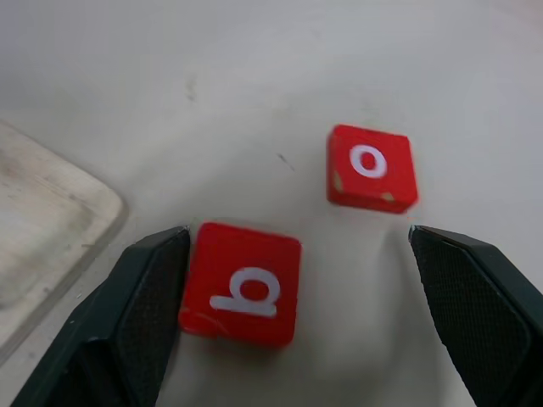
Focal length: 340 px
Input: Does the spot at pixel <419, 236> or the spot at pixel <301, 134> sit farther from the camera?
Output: The spot at pixel <301, 134>.
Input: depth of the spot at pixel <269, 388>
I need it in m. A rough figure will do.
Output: About 0.09 m.
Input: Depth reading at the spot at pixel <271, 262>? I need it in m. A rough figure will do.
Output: About 0.09 m.
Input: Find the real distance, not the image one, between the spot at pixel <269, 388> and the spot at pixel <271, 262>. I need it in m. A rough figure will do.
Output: About 0.03 m.
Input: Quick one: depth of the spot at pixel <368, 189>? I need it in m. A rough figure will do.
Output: About 0.11 m.
